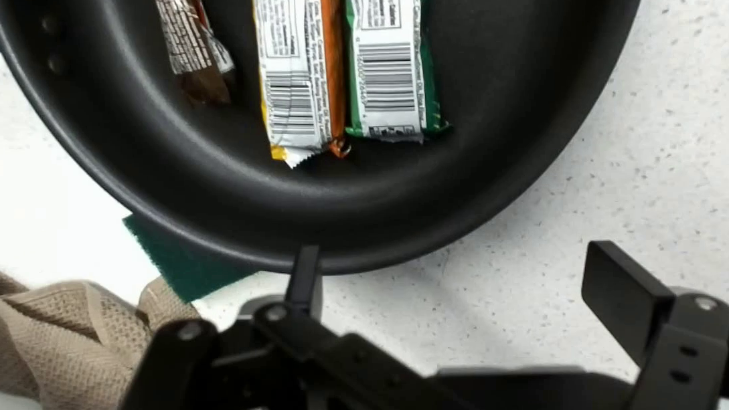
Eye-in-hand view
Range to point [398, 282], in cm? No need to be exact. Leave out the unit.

30

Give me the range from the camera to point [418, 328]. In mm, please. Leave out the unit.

314

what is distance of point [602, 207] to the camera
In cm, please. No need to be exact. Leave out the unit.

26

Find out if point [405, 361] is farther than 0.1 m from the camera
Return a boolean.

True

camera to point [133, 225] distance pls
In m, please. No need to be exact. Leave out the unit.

0.31

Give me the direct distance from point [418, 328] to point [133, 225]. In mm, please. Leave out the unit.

194

